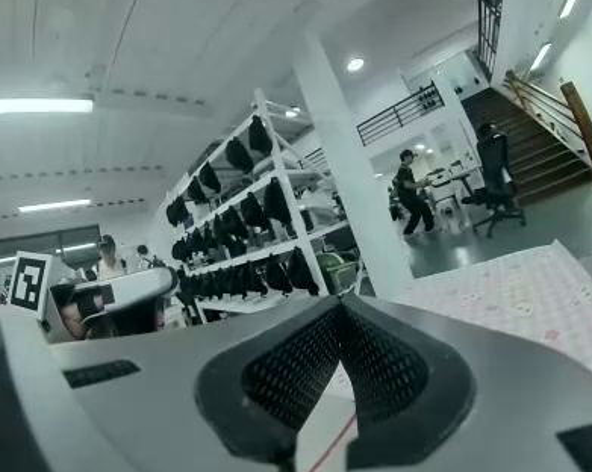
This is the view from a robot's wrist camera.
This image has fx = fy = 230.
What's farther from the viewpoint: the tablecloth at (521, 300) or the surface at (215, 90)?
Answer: The surface at (215, 90).
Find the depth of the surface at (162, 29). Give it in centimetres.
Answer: Around 121.0 centimetres.
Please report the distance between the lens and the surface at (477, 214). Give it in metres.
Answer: Around 2.307 metres.
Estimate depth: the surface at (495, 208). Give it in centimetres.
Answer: Around 181.2 centimetres.
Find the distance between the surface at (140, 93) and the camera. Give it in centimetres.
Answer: Around 177.7 centimetres.
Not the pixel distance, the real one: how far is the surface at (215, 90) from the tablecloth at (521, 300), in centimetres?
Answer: Around 285.7 centimetres.
